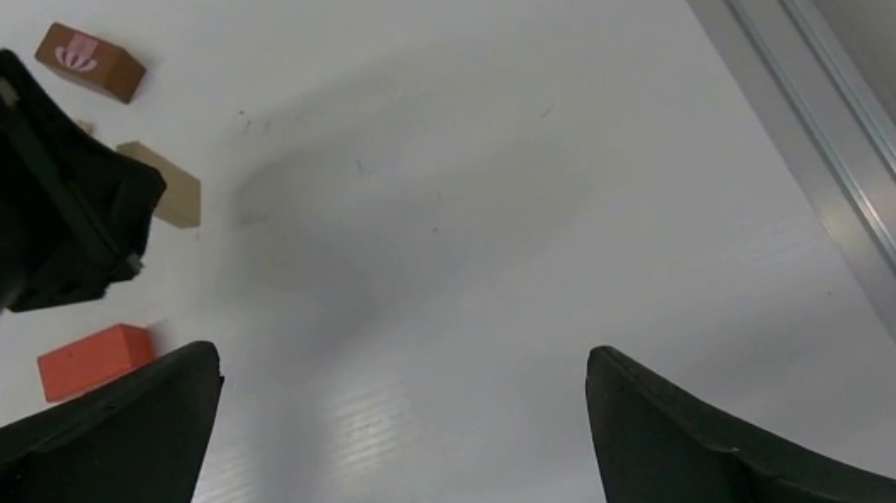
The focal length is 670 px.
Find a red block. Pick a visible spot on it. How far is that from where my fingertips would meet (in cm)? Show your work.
Where the fingertips would meet: at (398, 362), depth ~ 14.9 cm
Red block: at (115, 350), depth ~ 39.3 cm
Ahead = object depth - fingertip depth = 39.3 - 14.9 = 24.4 cm
Right of the fingertips ~ -17.9 cm
Down from the fingertips ~ 2.5 cm
Straight-line distance = sqrt(ahead**2 + right**2 + down**2) = sqrt(24.4**2 + (-17.9)**2 + 2.5**2) = 30.4 cm
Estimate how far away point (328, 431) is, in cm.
39.6
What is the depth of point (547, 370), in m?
0.386
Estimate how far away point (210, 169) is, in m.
0.441
